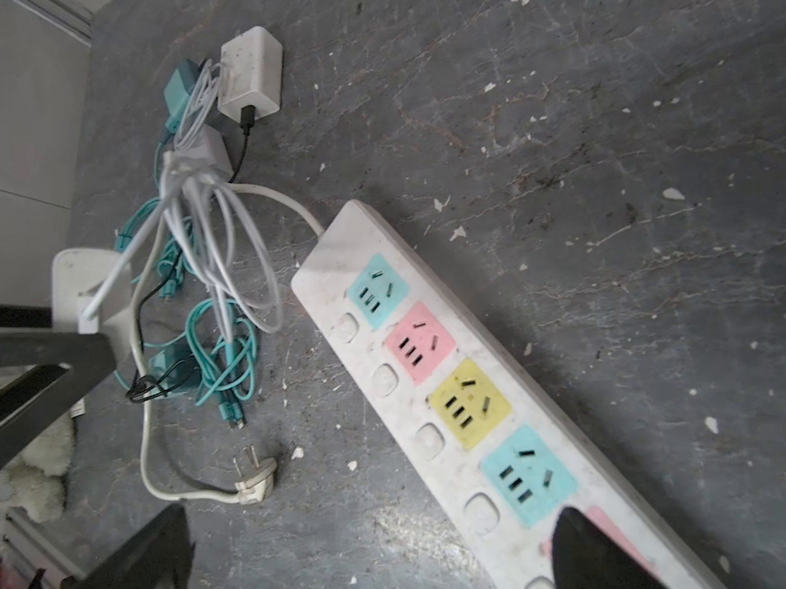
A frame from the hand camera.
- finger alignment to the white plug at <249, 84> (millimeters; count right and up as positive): (-110, 97)
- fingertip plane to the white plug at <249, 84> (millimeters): 306
